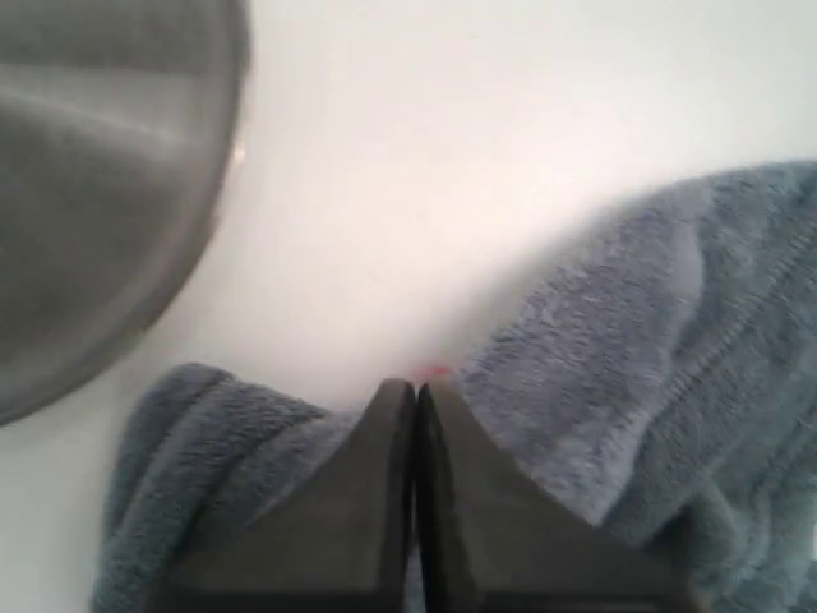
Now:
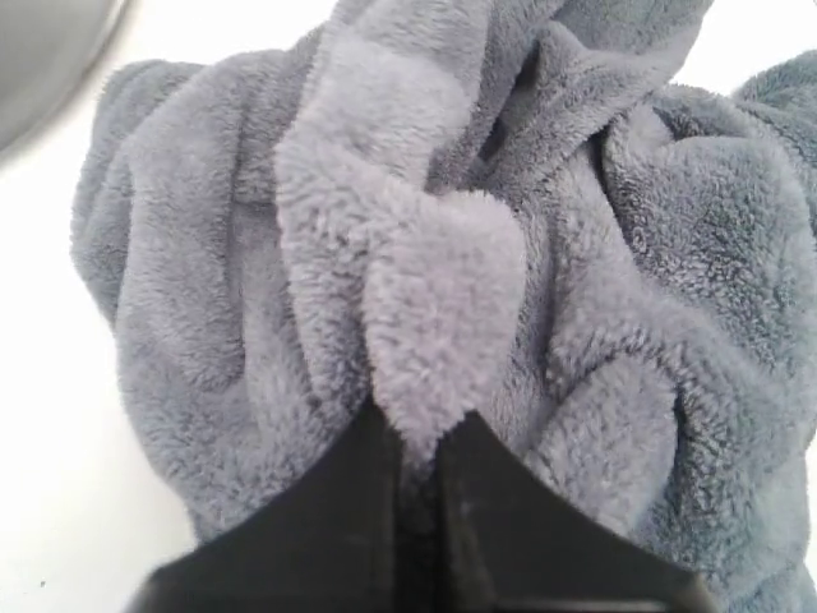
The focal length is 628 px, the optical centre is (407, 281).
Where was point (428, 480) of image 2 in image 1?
on the gripper
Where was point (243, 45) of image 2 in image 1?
[323, 349]
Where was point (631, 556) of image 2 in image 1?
on the gripper
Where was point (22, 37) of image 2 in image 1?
[39, 274]
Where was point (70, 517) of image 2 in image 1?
out of view
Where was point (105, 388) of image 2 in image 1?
out of view
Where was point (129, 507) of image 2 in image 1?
out of view
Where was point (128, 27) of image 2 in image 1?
[183, 293]
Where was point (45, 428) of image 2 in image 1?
out of view
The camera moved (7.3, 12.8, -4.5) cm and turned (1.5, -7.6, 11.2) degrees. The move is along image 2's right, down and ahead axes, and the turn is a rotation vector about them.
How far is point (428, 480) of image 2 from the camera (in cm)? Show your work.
Match in image 1: it moves with the camera, so can't triangulate
Depth by eye ≈ 9.7 cm
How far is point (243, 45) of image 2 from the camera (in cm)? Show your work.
Match in image 1: (323, 349)
Lens distortion: small
Without the rotation = (323, 349) rotated by (-1.5, 7.6, -11.2) degrees = (422, 372)
Parallax in y = 372 - 45 = 327 px
Pixels from centre = 372 - 281 = 91 px
Depth = (focal length × move down - pixels from centre × move ahead) / parallax = (628 × 12.8 - 91 × (-4.5)) / 327 = (8038.4 - (-409.5)) / 327 = 8447.9 / 327 = 25.8 cm
